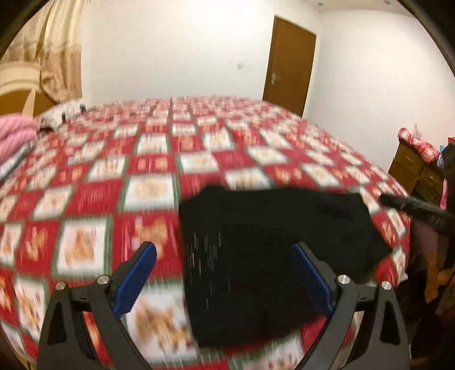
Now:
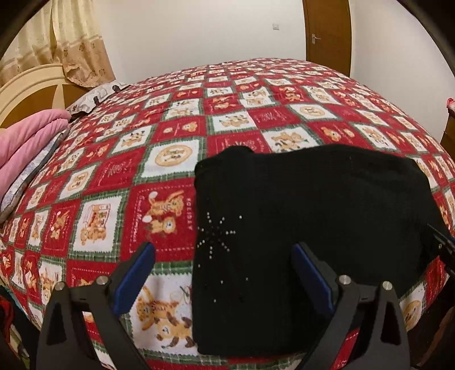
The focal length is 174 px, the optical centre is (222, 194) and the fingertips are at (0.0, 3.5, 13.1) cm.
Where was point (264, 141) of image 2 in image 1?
[226, 181]
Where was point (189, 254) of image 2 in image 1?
[178, 272]
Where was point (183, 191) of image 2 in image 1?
[165, 221]
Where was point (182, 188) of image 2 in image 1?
[164, 218]
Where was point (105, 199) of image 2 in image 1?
[88, 222]
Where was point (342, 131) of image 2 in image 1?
[292, 173]
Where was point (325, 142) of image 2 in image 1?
[276, 183]
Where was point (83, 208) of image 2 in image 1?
[65, 229]
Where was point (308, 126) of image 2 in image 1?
[262, 169]
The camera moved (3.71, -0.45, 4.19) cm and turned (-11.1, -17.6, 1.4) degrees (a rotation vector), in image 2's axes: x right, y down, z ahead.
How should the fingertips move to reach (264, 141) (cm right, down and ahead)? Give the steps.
Match in image 1: (226, 181)
Lens distortion: too large to triangulate
Depth ≈ 23.9 cm
Right of the camera ≈ 6.1 cm
Down from the camera ≈ -7.7 cm
From the fingertips = (right, down, depth) - fingertips = (6.1, -7.7, 23.9) - (0.0, 3.5, 13.1) = (6.1, -11.2, 10.8) cm
If I closed now, would that point be between the fingertips? no
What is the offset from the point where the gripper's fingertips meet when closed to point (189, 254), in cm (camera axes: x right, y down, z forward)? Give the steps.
Match in image 1: (178, 272)
Lens distortion: small
With the camera's turn undone = (178, 272) rotated by (11.1, 17.6, -1.4) degrees = (235, 233)
Parallax in x = 235 - 189 = 46 px
Pixels from centre = 235 - 222 = 13 px
Depth = (focal length × move right - pixels from centre × move ahead) / parallax = (174 × 3.71 - 13 × 4.19) / 46 = (645.54 - 54.47) / 46 = 591.07 / 46 = 12.8 cm
Right of the camera ≈ -2.6 cm
Down from the camera ≈ 4.7 cm
From the fingertips = (right, down, depth) - fingertips = (-2.6, 4.7, 12.8) - (0.0, 3.5, 13.1) = (-2.6, 1.2, -0.3) cm
If I closed now, would that point be between the fingertips? maybe
